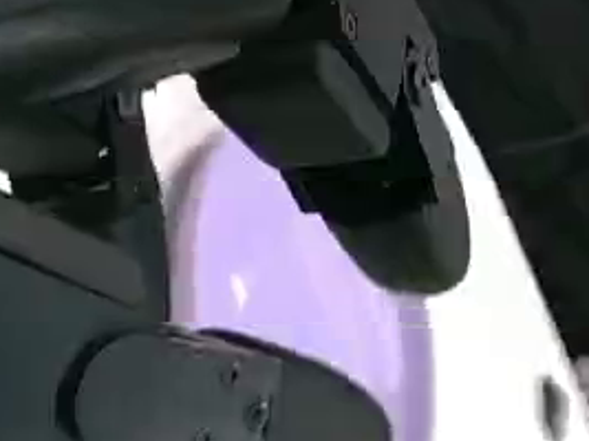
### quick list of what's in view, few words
Dark gripper fingers, lavender plate, white surface

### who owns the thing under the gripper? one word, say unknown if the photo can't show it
Unknown

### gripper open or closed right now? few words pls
It's open

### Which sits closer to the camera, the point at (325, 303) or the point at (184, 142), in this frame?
The point at (184, 142), by the look of it.

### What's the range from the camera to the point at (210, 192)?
The camera is 35.0 cm from the point at (210, 192).

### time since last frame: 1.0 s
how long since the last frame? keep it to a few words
1.0 s

